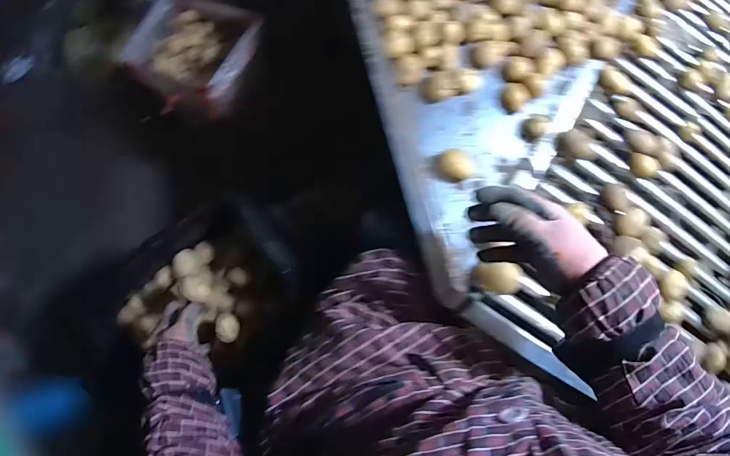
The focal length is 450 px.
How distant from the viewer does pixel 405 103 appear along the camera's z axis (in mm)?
587

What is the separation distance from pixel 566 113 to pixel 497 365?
36.7 centimetres

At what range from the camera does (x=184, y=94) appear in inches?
34.34

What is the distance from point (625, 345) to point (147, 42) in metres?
1.025

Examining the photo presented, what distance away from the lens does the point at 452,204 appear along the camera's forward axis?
560mm

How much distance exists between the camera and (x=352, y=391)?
44.1 cm

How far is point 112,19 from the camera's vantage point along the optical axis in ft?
4.351

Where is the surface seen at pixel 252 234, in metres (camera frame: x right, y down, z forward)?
(-0.181, 0.013, 0.711)

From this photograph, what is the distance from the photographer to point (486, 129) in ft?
1.923

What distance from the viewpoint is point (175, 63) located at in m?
0.888

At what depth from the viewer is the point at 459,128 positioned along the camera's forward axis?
59.0cm

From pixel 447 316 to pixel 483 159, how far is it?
0.216 meters

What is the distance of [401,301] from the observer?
0.538 m

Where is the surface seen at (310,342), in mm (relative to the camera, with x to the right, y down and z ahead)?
(-65, 138, 521)

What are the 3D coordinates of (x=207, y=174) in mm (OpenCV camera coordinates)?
(-439, -139, 1189)
